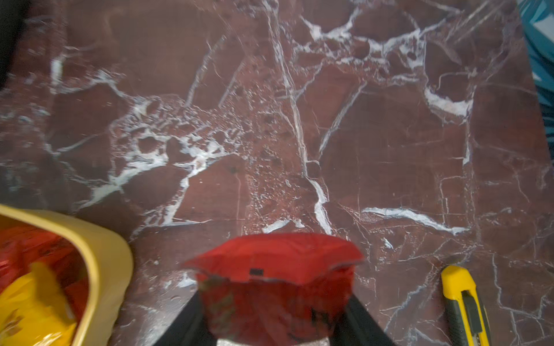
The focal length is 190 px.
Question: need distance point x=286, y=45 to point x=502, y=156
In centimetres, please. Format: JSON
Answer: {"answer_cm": 31.5}

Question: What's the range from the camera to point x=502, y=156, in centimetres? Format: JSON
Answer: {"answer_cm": 25.3}

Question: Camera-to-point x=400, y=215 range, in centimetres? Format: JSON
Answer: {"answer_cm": 23.7}

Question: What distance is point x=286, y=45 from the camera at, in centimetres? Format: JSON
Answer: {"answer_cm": 26.7}

